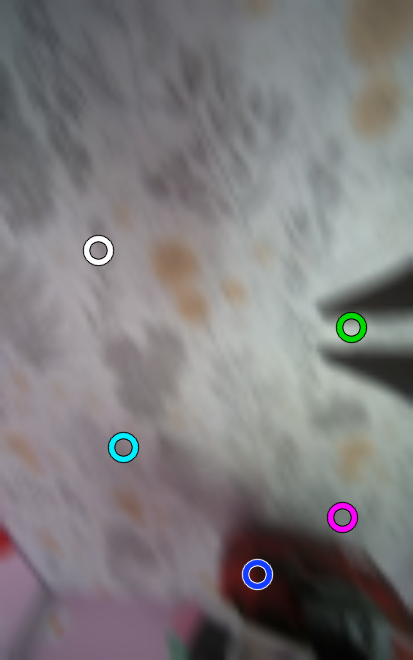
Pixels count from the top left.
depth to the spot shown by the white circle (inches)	7.9
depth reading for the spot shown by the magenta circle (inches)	13.3
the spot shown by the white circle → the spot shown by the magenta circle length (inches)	18.1
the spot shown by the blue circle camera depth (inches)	10.8
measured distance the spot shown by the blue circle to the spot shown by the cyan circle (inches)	8.3
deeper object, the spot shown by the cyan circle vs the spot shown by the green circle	spot shown by the cyan circle
